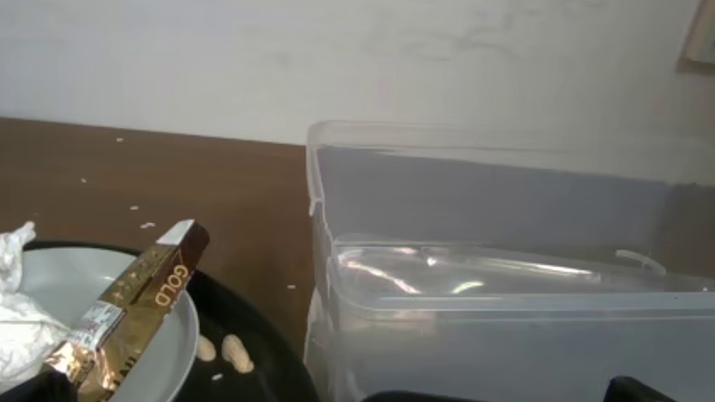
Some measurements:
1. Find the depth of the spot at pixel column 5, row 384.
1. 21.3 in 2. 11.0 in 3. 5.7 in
2. 11.0 in
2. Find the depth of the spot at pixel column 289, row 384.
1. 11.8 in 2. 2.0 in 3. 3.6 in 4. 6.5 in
1. 11.8 in
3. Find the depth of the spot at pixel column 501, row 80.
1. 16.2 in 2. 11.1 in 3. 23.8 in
3. 23.8 in
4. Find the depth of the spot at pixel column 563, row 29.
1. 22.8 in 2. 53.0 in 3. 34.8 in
1. 22.8 in
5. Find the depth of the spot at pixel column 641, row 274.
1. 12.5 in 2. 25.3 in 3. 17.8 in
3. 17.8 in
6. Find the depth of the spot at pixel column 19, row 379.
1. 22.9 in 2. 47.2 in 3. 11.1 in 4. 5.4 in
3. 11.1 in
